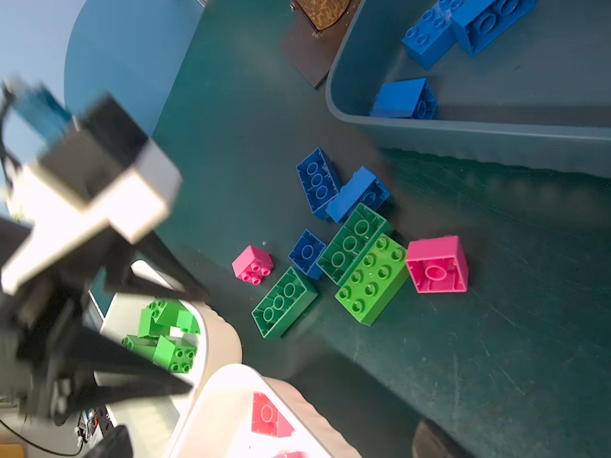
Seen in this image, does the gripper lie right or left of the long green brick at pixel (365, 226)?
a: left
b: right
Answer:
a
Measured directly from the gripper's fingertips, is the blue brick at pixel (308, 249) at most 33 cm away?
a: No
b: Yes
Answer:
b
